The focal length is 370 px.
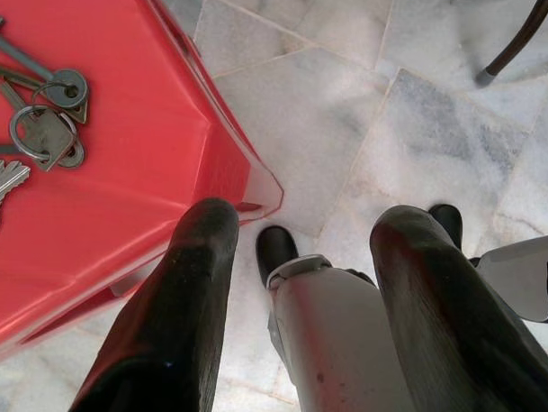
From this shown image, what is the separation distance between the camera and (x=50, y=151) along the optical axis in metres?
0.182

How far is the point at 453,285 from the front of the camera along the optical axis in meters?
0.065

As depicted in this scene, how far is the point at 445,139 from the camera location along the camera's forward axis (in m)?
0.638

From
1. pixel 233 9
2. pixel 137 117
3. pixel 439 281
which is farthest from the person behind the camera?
pixel 233 9

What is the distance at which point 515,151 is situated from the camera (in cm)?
64.3

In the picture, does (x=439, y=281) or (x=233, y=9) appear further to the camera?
(x=233, y=9)

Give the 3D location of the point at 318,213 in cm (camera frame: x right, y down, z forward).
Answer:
(7.9, 1.3, 63.5)

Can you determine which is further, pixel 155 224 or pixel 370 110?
pixel 370 110

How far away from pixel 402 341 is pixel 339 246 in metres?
0.561

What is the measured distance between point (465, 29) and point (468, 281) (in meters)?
0.718

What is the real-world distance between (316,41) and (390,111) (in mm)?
174

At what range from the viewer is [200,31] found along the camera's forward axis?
618 millimetres

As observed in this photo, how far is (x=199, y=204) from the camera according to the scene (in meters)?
0.106

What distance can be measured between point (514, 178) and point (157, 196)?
671 millimetres

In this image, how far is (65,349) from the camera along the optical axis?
627mm

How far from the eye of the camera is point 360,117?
63.2 centimetres

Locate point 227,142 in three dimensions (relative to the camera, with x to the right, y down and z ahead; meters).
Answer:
(-0.027, -0.037, 0.215)

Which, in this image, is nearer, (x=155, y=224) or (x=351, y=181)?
(x=155, y=224)

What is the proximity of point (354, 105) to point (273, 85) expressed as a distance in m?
0.144

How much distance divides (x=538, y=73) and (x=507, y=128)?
0.369ft

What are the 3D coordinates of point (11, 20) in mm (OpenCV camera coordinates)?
(-131, -93, 186)

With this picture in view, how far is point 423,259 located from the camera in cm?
7.3

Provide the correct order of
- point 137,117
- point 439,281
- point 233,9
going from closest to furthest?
point 439,281
point 137,117
point 233,9
